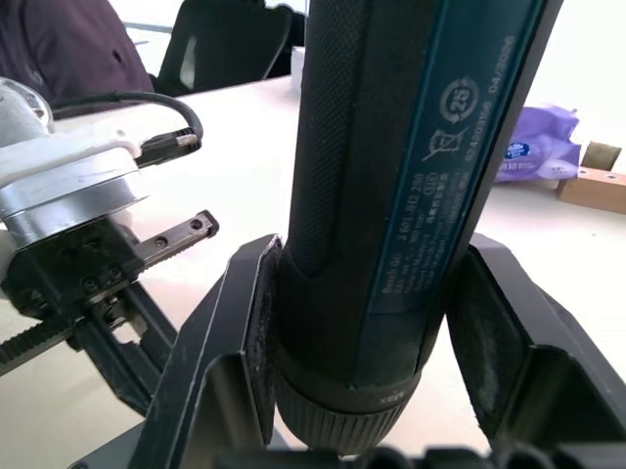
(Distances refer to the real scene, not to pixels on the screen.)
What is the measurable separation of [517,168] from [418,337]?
1.271 feet

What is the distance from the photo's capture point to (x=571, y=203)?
0.410 meters

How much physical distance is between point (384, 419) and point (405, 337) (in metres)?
0.024

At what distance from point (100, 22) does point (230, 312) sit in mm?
960

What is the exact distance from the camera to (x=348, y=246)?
6.4 cm

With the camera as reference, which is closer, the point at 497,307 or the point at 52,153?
the point at 497,307

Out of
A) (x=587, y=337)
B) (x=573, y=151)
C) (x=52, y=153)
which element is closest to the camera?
(x=587, y=337)

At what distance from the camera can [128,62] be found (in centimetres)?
84.5

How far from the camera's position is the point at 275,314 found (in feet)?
0.265

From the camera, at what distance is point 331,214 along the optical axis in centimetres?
6.4

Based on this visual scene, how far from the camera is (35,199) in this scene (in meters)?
0.102

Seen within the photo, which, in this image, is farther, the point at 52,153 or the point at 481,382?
the point at 52,153

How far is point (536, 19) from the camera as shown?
0.054 metres

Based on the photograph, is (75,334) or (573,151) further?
(573,151)

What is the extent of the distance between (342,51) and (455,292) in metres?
0.051

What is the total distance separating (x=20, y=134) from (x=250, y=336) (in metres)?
0.148

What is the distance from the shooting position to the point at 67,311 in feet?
0.424

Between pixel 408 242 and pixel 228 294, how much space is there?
32 millimetres

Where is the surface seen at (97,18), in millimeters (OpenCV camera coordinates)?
(-451, -446, 791)

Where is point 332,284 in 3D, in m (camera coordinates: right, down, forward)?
(0.003, 0.009, 0.068)

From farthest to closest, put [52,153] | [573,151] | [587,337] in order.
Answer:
[573,151] → [52,153] → [587,337]

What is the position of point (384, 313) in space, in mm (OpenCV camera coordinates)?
(13, 15, 70)

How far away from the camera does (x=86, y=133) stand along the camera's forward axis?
0.356ft
